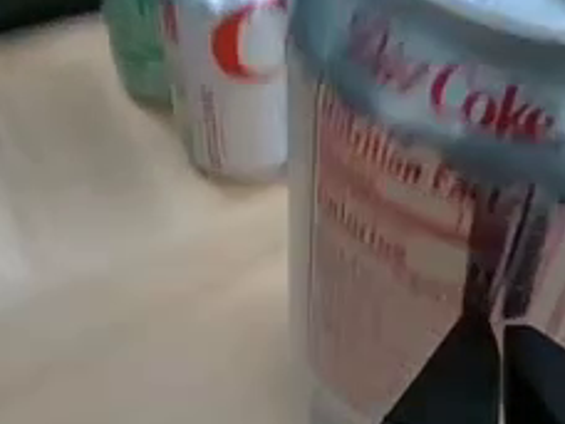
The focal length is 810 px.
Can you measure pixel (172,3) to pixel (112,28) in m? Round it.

0.08

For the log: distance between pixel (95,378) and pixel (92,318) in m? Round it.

0.03

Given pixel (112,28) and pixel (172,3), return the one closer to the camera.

pixel (172,3)

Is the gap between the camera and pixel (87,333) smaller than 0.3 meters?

no

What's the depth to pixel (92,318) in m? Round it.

0.38

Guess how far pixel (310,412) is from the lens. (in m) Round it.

0.35

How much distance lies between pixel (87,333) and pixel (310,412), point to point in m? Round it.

0.11

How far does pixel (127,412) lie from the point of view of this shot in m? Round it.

0.35

